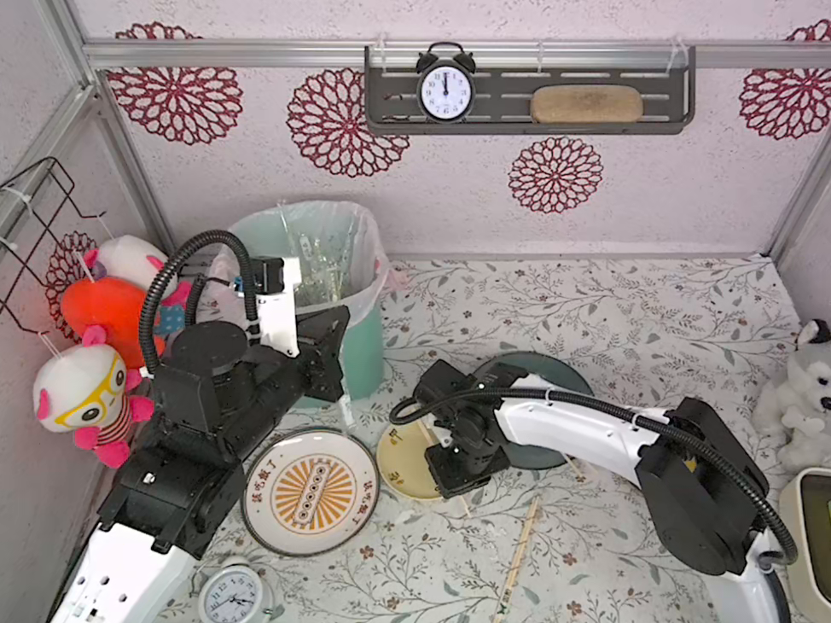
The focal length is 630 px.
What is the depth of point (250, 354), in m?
0.49
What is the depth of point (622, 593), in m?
0.85
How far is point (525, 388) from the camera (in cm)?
66.6
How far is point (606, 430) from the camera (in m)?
0.58
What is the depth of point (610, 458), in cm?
58.3
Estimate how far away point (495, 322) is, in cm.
114.7
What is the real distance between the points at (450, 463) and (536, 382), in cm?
21.3
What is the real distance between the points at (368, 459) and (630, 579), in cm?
40.2
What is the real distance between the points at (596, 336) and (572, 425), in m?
0.55
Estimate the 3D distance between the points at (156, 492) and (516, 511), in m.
0.57
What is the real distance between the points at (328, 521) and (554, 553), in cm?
31.9
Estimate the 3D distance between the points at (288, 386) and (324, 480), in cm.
40.5
